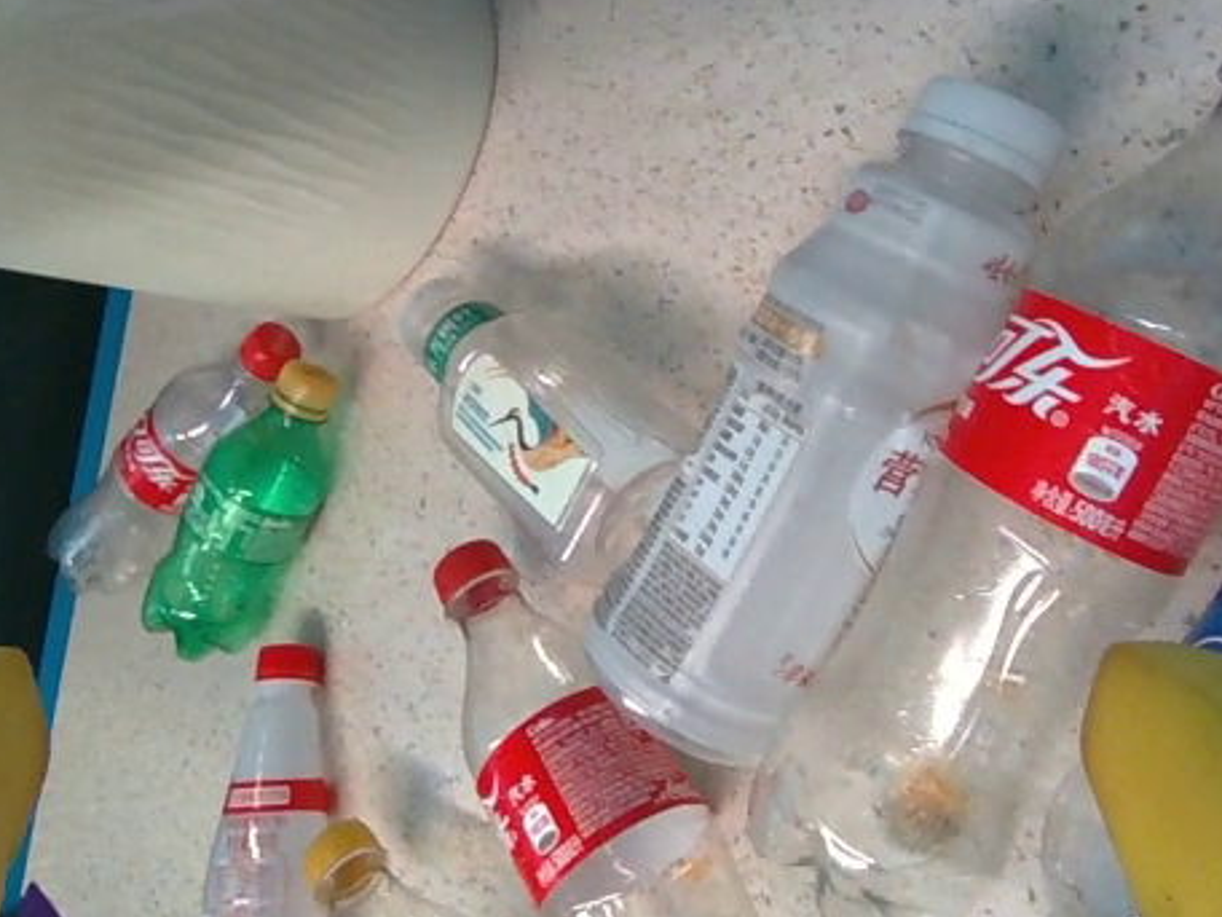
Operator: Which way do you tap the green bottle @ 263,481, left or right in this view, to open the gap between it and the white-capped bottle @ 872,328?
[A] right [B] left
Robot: B
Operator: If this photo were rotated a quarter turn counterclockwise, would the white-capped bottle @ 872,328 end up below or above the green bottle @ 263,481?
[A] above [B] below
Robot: A
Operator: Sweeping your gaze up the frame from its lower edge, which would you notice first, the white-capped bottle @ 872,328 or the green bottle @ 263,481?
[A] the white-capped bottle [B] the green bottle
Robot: B
